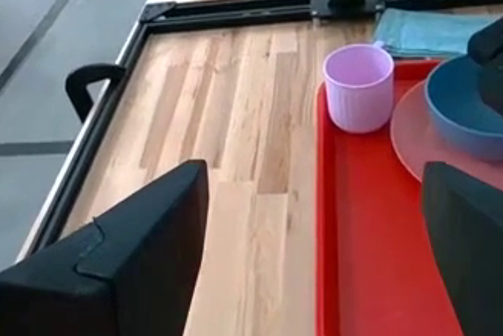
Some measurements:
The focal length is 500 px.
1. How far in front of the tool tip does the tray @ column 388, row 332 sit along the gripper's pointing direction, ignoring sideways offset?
0.267 metres
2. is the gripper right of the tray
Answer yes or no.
no
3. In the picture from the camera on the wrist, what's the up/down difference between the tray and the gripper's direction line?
down 0.308 metres
